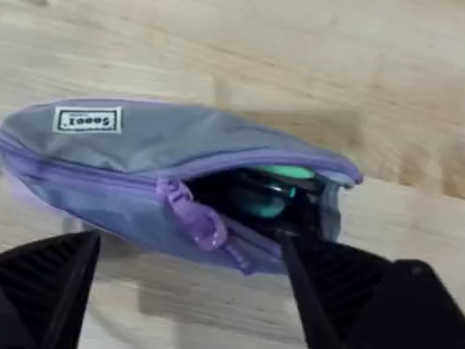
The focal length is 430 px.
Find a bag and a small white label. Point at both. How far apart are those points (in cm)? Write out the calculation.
Bag: pixel (106, 155), depth: about 22.2 cm
Small white label: pixel (76, 120), depth: about 25.1 cm
Difference in the image plane: about 3.3 cm
Depth difference = 25.1 - 22.2 = 2.9 cm
Straight-line distance = sqrt(difference in the image plane^2 + depth difference^2) = sqrt(3.3^2 + 2.9^2) = 4.4 cm
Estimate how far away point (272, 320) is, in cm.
32.4
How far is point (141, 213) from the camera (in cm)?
22.4
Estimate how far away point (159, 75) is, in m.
0.305
